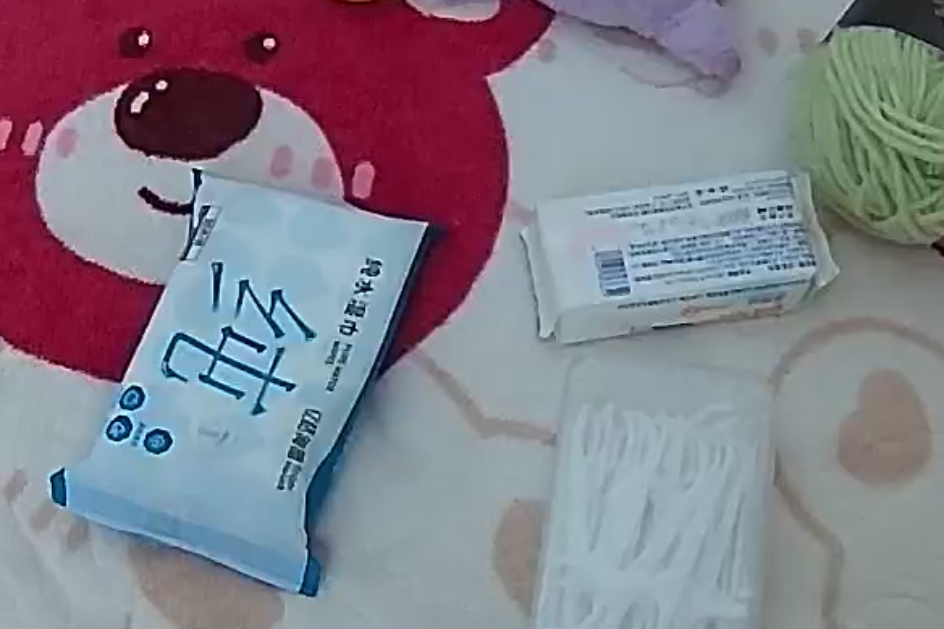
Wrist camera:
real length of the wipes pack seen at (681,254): 8.8 centimetres.
